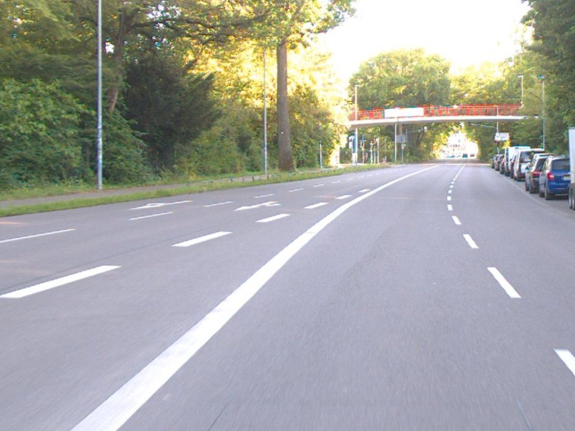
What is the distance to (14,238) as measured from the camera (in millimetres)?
18226

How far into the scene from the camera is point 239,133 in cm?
7047

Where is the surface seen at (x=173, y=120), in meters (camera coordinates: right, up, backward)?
(-5.55, 4.44, -50.05)

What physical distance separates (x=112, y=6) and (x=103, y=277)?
31.0 metres

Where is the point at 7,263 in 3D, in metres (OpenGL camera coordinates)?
(-3.71, -0.60, -14.05)

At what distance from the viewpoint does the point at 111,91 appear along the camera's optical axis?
44.2 m

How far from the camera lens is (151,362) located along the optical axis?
765 centimetres

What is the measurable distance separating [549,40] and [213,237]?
28.7 metres

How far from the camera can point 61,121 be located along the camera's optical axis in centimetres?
3799

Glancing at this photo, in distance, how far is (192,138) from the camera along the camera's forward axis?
52834mm

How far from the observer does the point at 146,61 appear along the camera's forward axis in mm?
50318

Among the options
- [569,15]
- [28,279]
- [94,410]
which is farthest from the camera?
[569,15]

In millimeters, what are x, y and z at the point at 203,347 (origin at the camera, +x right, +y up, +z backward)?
(-657, -988, -8171)

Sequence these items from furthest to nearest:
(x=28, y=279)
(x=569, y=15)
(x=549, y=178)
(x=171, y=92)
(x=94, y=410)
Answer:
(x=171, y=92) > (x=569, y=15) > (x=549, y=178) > (x=28, y=279) > (x=94, y=410)

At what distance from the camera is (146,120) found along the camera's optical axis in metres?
49.6

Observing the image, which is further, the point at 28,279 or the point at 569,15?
the point at 569,15

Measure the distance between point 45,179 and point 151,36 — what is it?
1082cm

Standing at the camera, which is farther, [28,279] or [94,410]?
[28,279]

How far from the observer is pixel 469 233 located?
20225 millimetres

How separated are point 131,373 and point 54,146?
31780 millimetres

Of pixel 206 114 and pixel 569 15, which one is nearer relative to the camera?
pixel 569 15

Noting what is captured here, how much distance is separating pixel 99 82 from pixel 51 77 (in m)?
2.10

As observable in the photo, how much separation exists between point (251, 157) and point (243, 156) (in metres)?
1.27
